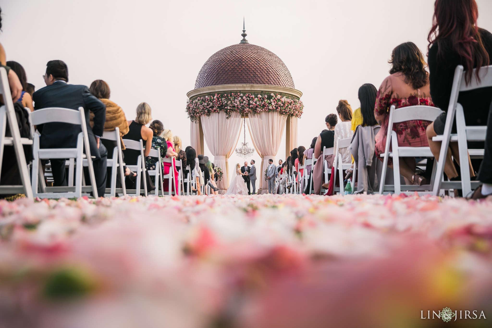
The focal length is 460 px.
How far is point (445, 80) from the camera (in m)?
3.586
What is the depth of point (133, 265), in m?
2.642
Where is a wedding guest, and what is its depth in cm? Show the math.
Pixel: (401, 96)
Edge pixels: (405, 42), (406, 183)
Size in the image = √((406 − 405)² + (183 − 42)²) = 141 px
Actual size ≈ 127.5 cm
Distance from the camera = focal length × actual size / size in the image = 460 × 127.5 / 141 = 416.0 cm
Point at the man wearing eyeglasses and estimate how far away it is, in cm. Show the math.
Pixel: (68, 130)
Edge pixels: (51, 60), (98, 195)
Size in the image = √((98 − 51)² + (195 − 60)²) = 143 px
Actual size ≈ 130.4 cm
Distance from the camera = focal length × actual size / size in the image = 460 × 130.4 / 143 = 419.5 cm
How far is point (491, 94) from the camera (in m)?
3.539
